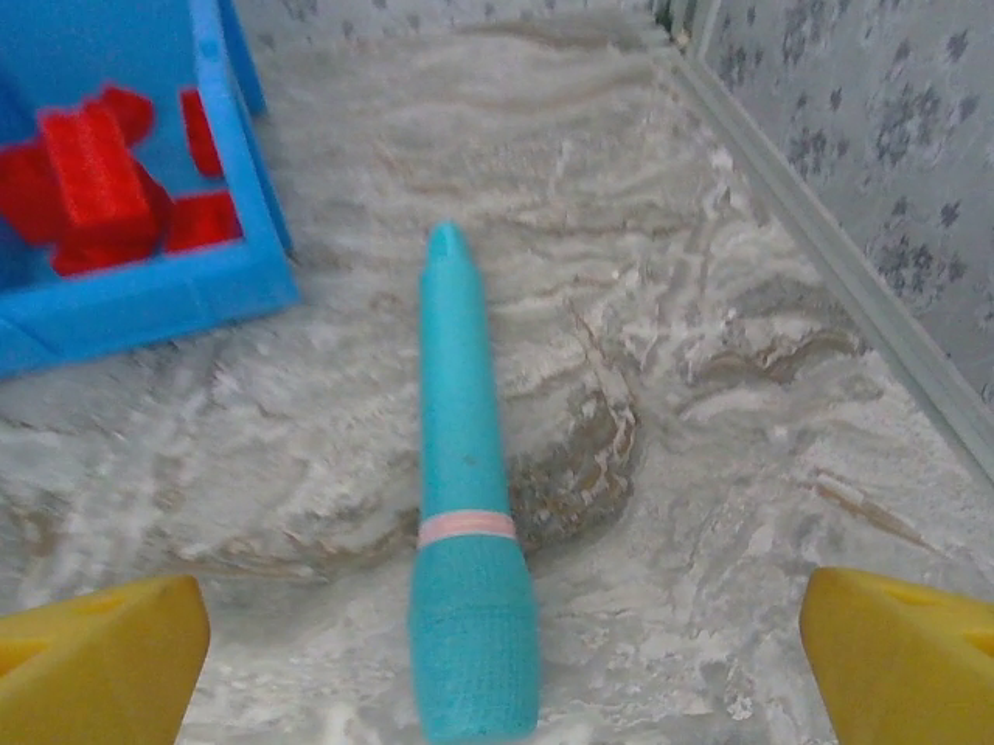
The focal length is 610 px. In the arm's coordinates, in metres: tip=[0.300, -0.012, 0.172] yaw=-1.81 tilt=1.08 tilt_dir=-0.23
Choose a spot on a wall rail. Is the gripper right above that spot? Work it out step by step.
Wall rail: at (839, 264)
Spot straight below the gripper: (518, 706)
Gap right in the picture ≈ 0.201 m
Gap up in the picture ≈ 0.236 m
Picture right, in the arm's axes = (cos(yaw), sin(yaw)) = (cos(-1.81), sin(-1.81)) = (-0.237, -0.972)
Picture up, in the arm's axes = (-sin(yaw), cos(yaw)) = (0.972, -0.237)
Move = gap right · picture right + gap up · picture up = 0.201 · (-0.237, -0.972) + 0.236 · (0.972, -0.237) = (0.182, -0.251) m
New position = tip + move = (0.300, -0.012) + (0.182, -0.251) = (0.482, -0.263) m
Length of the move = √(0.182² + (-0.251)²) = 0.310 m
Lined up (within 0.02 m)? 0.310 ≥ 0.02, so no
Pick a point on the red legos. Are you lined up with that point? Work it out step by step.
Red legos: at (93, 171)
Spot straight below the gripper: (518, 706)
Gap right in the picture ≈ -0.186 m
Gap up in the picture ≈ 0.215 m
Picture right, in the arm's axes = (cos(yaw), sin(yaw)) = (cos(-1.81), sin(-1.81)) = (-0.237, -0.972)
Picture up, in the arm's axes = (-sin(yaw), cos(yaw)) = (0.972, -0.237)
Move = gap right · picture right + gap up · picture up = -0.186 · (-0.237, -0.972) + 0.215 · (0.972, -0.237) = (0.253, 0.130) m
New position = tip + move = (0.300, -0.012) + (0.253, 0.130) = (0.553, 0.118) m
Length of the move = √(0.253² + 0.130²) = 0.284 m
Lined up (within 0.02 m)? 0.284 ≥ 0.02, so no
